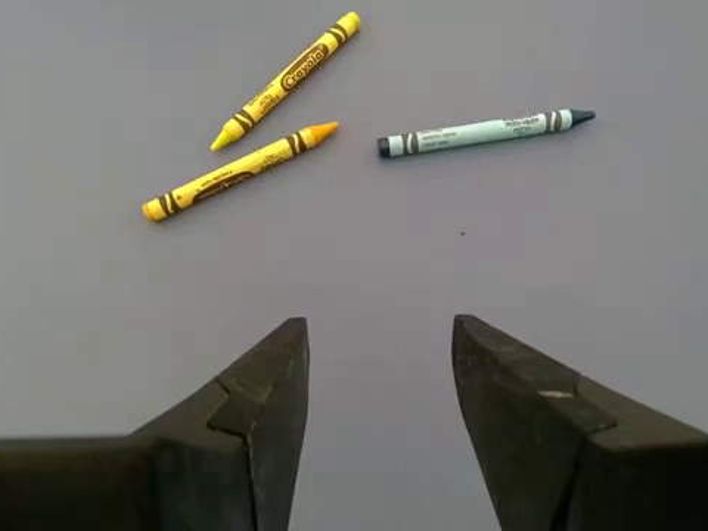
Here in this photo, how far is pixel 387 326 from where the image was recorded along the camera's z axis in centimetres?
18.8

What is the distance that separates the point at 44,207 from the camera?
209 mm

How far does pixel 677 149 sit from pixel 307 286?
6.41 inches

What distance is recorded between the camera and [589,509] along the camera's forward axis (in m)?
0.060

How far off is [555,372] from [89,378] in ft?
0.585

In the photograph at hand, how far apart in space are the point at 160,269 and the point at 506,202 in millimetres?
146

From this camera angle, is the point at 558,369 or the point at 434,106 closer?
the point at 558,369

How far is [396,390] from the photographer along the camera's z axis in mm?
181

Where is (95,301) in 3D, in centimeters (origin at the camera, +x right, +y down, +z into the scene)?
(-10.8, 1.5, 19.6)

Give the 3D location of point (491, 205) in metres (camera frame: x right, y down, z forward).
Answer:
(0.056, -0.025, 0.200)

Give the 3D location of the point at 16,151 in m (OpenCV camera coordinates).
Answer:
(-0.159, -0.054, 0.218)

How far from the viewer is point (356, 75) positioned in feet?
0.723

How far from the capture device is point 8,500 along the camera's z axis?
0.035 meters

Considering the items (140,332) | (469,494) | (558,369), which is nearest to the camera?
(558,369)

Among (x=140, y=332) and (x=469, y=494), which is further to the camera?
(x=140, y=332)

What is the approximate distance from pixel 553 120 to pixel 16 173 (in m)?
0.240

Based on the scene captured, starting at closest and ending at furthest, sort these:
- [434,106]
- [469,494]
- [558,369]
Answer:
[558,369]
[469,494]
[434,106]

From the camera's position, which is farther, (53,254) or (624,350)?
(53,254)

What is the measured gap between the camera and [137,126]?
0.219m

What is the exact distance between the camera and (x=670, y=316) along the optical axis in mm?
185

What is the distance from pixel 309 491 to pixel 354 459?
2.0 cm

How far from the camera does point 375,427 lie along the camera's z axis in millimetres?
178

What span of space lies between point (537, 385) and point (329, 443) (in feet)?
0.394
